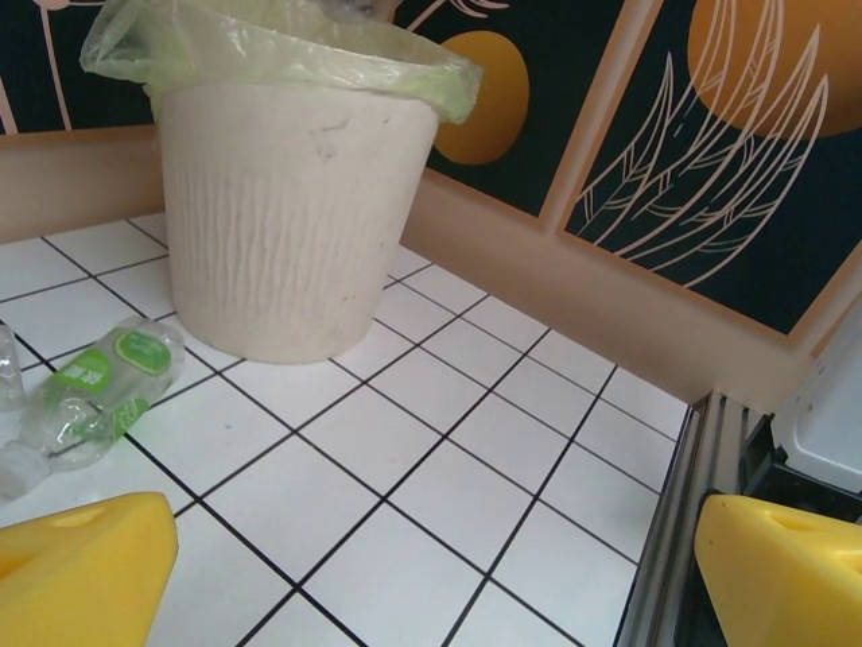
What's the forward offset of the crushed green-labelled bottle at <82, 410> from the fingertips along the tool axis? (in cm) Digits only. Answer: 23.1
I need to center on the crushed green-labelled bottle at <82, 410>. Shift left or right? Answer: left
